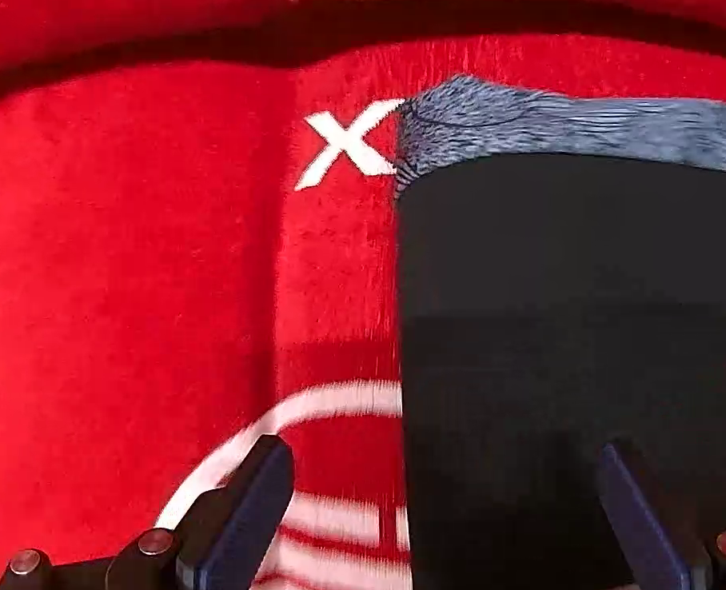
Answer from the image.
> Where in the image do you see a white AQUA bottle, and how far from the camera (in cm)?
can't see any white AQUA bottle
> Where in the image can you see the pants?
x=657, y=343
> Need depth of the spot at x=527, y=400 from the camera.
15.2 centimeters
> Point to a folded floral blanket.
folded floral blanket not found
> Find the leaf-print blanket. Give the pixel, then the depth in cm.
no leaf-print blanket in view
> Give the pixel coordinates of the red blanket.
x=122, y=261
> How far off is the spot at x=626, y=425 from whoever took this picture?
14.8 centimeters
